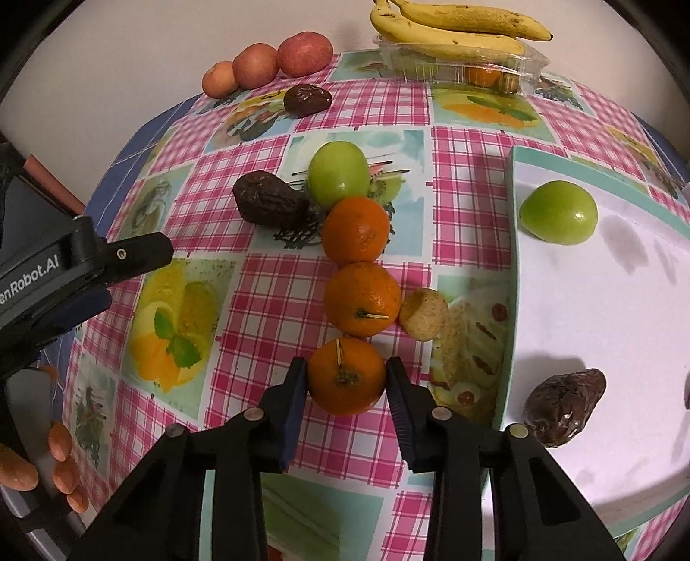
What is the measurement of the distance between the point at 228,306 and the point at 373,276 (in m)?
0.10

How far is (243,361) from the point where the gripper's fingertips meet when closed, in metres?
0.06

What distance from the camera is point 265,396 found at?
3.46 inches

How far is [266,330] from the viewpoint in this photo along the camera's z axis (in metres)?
0.15

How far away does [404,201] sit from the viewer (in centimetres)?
15.9

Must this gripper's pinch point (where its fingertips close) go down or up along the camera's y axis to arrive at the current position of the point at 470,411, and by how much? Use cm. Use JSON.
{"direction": "down", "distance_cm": 2.0}

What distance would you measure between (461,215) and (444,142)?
0.07 meters

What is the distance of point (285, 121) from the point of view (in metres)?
0.21

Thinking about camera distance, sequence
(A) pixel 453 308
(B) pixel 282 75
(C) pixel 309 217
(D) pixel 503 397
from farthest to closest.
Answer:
(B) pixel 282 75
(C) pixel 309 217
(A) pixel 453 308
(D) pixel 503 397

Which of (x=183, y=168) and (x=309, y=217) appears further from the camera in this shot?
(x=183, y=168)

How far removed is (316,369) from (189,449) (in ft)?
0.20

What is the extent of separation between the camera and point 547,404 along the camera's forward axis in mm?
79

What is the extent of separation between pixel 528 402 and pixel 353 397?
78 mm

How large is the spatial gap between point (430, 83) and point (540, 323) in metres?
0.26

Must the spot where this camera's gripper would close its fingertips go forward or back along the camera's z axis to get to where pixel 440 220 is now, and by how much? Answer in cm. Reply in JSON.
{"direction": "forward", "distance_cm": 2.0}

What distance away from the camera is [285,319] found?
0.15m

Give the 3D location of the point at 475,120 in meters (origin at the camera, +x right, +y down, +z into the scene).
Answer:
(0.109, -0.146, 0.164)

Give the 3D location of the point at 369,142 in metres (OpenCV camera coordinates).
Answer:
(0.020, -0.119, 0.180)

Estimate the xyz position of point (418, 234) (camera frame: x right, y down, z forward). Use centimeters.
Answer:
(4.4, -3.6, 14.8)

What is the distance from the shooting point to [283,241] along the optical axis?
16.8cm

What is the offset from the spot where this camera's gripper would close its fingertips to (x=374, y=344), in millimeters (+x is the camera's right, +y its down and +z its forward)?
(15, -12, 5)

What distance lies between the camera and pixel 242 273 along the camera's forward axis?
0.17 m

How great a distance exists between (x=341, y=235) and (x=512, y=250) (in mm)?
85

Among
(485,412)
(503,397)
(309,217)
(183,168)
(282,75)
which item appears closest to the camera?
(503,397)

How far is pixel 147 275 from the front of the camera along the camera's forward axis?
0.20 metres

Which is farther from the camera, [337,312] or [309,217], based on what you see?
[309,217]

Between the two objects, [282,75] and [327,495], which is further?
[282,75]
